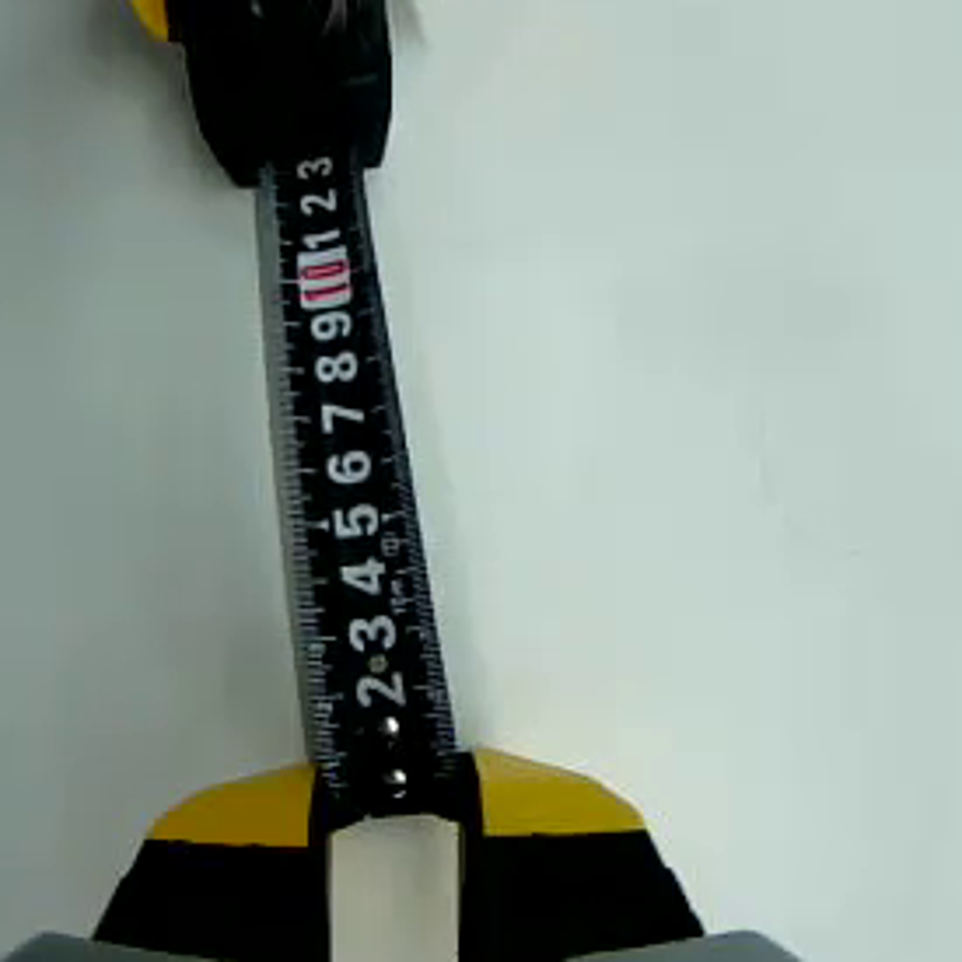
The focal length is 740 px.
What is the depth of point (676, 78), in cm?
17.2
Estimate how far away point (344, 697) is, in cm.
11.7
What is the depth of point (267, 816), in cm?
8.6
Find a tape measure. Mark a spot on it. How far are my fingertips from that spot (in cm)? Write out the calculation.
Where the fingertips would meet: at (424, 758), depth ≈ 12.5 cm
Tape measure: at (372, 680), depth ≈ 11.8 cm
Ahead = object depth − fingertip depth = 11.8 − 12.5 = -0.7 cm
Right of the fingertips ≈ -0.9 cm
Down from the fingertips ≈ -1.9 cm
Straight-line distance = √(ahead² + right² + down²) = √((-0.7)² + (-0.9)² + (-1.9)²) = 2.2 cm
